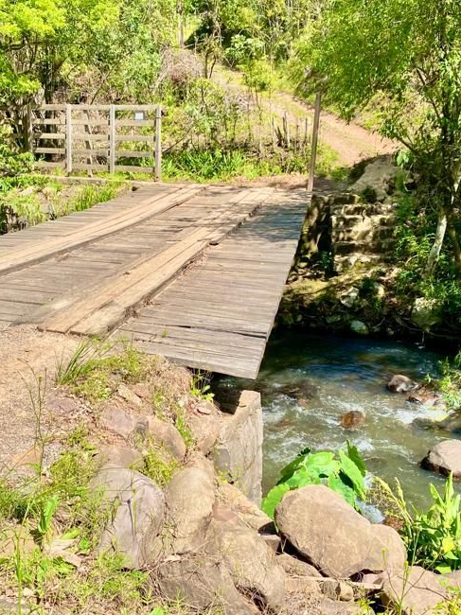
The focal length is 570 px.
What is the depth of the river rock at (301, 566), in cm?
311.9
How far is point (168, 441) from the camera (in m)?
3.77
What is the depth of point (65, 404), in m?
3.78
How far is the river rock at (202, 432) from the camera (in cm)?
414.8
